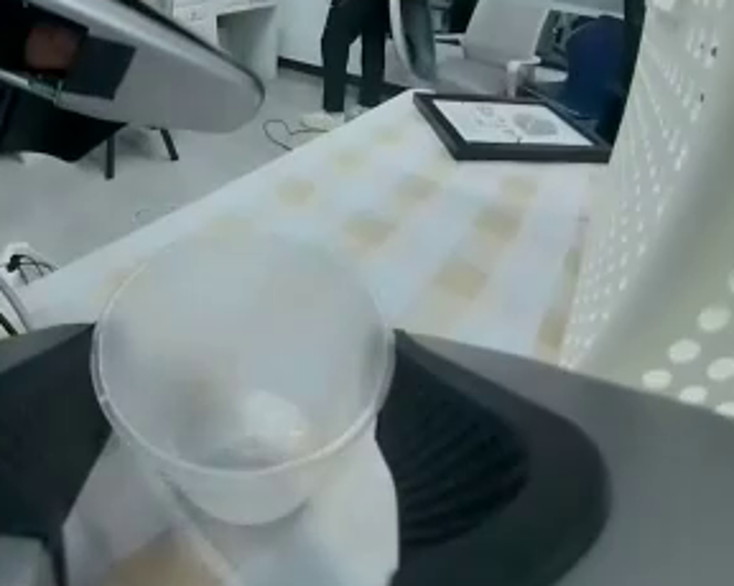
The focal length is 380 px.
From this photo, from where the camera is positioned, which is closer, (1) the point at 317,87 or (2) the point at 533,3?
(2) the point at 533,3

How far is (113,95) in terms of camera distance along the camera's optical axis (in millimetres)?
88

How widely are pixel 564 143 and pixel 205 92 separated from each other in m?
0.419

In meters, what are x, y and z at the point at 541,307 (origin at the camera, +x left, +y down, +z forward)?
(-0.110, 0.013, 0.258)

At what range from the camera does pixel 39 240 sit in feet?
3.858

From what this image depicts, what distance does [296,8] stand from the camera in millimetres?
2370

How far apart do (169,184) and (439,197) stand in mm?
1579

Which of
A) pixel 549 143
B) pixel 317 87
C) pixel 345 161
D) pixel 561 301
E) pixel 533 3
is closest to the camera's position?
pixel 561 301

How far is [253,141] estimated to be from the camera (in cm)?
188.7

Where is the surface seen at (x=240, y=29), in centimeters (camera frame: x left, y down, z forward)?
(90.2, -199.6, 237.1)

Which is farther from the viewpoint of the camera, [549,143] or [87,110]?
[549,143]

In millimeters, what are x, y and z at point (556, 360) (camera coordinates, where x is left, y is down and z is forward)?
(-107, 42, 231)

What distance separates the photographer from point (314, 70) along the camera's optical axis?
266.8 centimetres

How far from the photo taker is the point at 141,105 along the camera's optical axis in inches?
3.86

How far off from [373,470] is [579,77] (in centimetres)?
224.7

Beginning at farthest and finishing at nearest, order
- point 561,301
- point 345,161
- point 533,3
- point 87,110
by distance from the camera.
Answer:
point 533,3, point 345,161, point 561,301, point 87,110

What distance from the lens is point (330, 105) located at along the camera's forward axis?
2038mm

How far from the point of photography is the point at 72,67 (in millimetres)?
74

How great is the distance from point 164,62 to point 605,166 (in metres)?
0.463

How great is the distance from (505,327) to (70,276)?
270 mm

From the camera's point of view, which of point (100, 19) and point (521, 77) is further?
point (521, 77)

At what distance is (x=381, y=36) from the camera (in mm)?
1783

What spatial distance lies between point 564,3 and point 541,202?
2.542 meters
